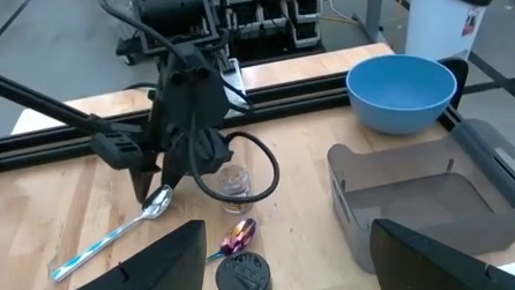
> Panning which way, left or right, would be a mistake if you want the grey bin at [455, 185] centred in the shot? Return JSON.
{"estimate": "left"}
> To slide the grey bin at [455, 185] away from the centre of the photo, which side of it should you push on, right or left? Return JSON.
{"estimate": "left"}
